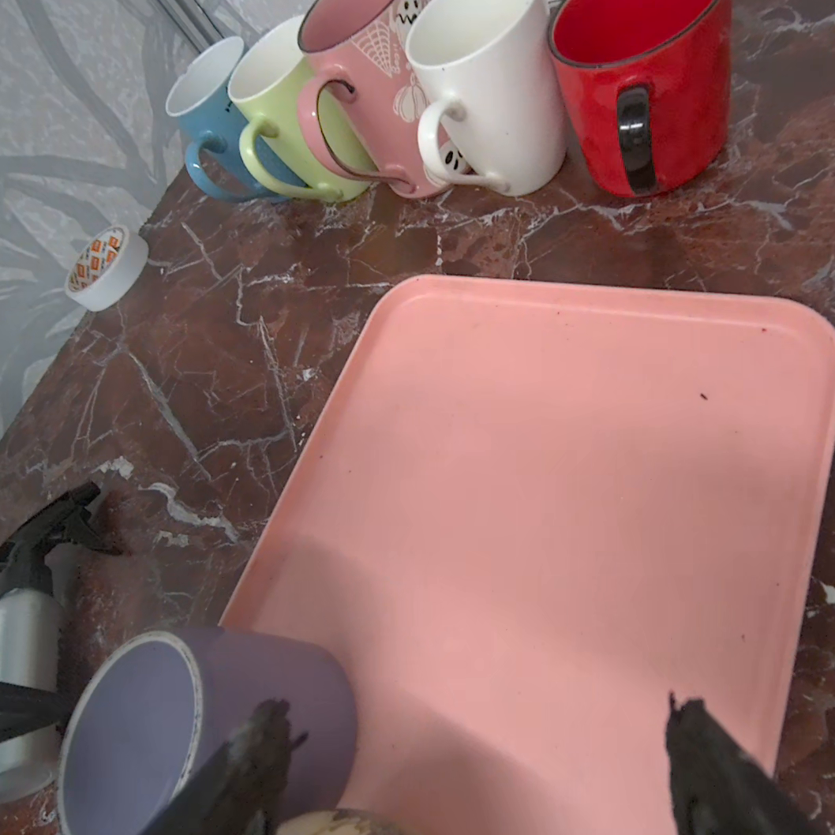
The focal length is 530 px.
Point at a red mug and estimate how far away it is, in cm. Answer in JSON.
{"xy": [641, 25], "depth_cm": 30.5}
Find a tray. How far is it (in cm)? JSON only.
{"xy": [541, 538], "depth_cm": 25.9}
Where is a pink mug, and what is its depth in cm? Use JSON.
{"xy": [372, 71], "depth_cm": 32.5}
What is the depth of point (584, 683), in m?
0.224
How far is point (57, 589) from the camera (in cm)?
40.4
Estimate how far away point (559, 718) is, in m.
0.222
